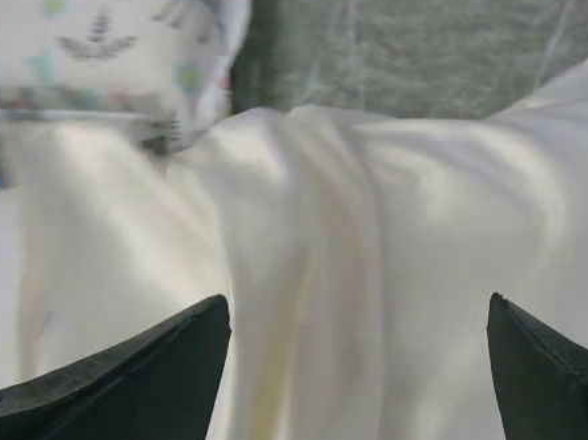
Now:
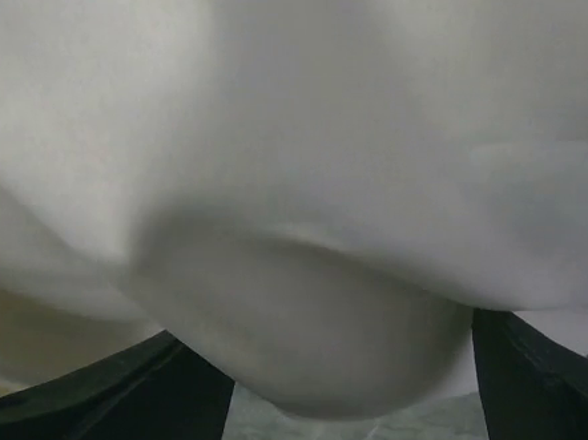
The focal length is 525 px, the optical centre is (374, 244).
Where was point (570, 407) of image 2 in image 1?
on the gripper
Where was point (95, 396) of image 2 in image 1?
on the gripper
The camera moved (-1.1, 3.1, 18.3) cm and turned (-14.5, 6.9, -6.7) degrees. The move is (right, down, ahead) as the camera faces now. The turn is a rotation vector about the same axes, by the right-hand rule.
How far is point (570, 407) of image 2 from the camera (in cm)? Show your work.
In image 1: it moves with the camera, so can't triangulate
Estimated depth ≈ 7.7 cm
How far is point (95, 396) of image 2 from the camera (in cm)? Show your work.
In image 1: it moves with the camera, so can't triangulate
Estimated depth ≈ 7.9 cm
